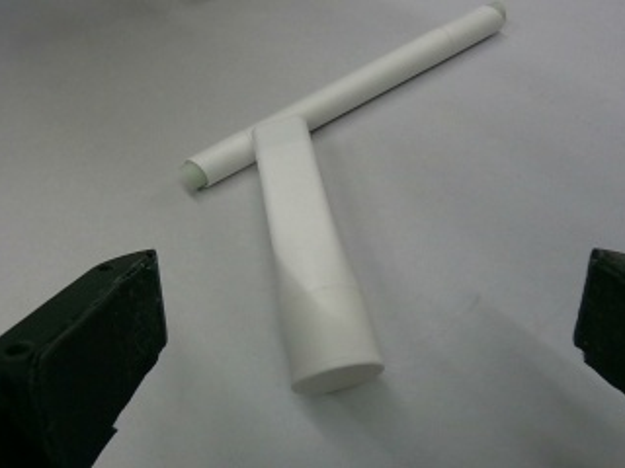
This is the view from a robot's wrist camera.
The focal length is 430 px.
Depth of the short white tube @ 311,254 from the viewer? roughly 11.7 cm
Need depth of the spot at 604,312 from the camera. roughly 7.6 cm
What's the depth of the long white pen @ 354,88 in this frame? roughly 16.2 cm
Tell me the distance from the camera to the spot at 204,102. roughly 18.7 cm
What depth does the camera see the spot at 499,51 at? roughly 17.3 cm
